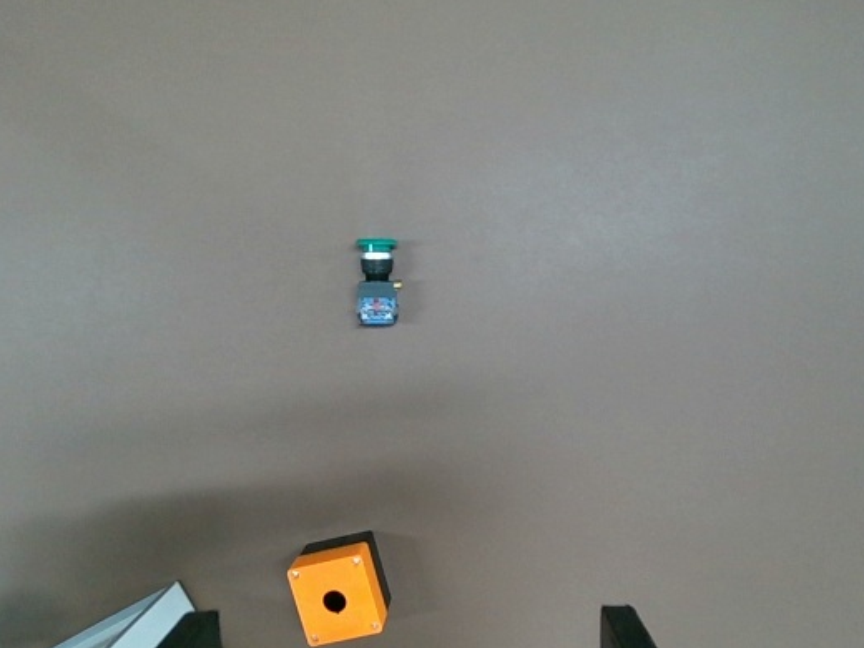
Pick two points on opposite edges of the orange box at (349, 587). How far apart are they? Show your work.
True span ≈ 8.4 cm
Edge pixels: (294, 600), (383, 580)
Apparent span = sqrt((383 - 294)^2 + (600 - 580)^2) = 91 px
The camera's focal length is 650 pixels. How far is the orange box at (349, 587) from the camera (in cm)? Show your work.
Distance from the camera = focal length * true span / apparent span = 650 * 8.4 / 91 = 60.0 cm
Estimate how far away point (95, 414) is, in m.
0.641
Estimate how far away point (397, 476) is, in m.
0.634
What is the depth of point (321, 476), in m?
0.638
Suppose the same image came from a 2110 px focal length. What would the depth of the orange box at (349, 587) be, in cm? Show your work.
Distance from the camera = focal length * true span / apparent span = 2110 * 8.4 / 91 = 194.8 cm
